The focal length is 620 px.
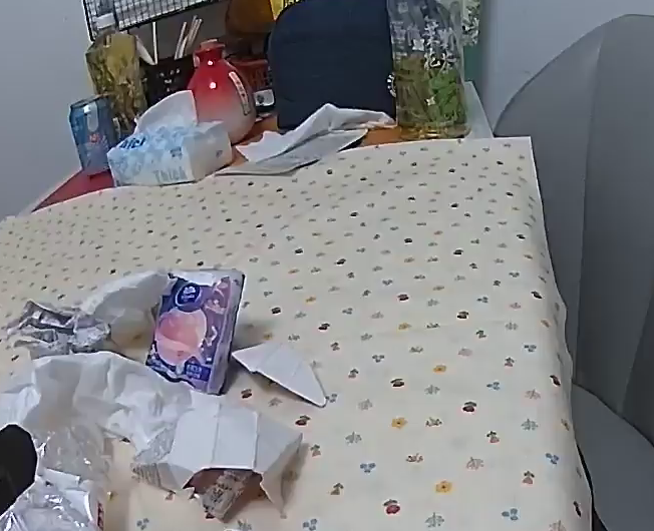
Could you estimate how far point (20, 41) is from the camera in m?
1.145

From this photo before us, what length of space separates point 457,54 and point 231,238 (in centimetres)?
34.3

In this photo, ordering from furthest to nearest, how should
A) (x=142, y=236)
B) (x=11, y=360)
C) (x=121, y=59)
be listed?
(x=121, y=59), (x=142, y=236), (x=11, y=360)

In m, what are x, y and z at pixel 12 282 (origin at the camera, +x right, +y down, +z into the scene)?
(-0.344, 0.005, 0.605)

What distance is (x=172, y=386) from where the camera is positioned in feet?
1.101

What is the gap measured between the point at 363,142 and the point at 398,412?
1.638 ft

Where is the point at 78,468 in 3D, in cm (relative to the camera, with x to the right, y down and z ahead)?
(-13.1, 9.4, 28.3)

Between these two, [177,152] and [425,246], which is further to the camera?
[177,152]

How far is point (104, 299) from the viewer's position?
0.382 meters

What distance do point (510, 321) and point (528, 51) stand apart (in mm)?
833

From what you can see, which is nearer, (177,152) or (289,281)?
(289,281)

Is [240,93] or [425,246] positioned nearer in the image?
[425,246]

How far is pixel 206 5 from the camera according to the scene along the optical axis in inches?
38.94

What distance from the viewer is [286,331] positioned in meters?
0.408

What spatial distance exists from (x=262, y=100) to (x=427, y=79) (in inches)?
15.50

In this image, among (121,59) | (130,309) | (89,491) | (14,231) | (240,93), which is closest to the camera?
(89,491)

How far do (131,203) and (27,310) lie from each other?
1.202 feet

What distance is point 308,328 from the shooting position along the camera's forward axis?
0.405m

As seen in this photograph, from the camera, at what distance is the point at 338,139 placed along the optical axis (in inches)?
30.23

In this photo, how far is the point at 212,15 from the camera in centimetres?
101.3

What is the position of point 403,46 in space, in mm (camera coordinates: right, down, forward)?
(76, -255, 684)

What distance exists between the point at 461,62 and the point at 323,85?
0.621 ft

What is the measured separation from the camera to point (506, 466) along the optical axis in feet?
0.873
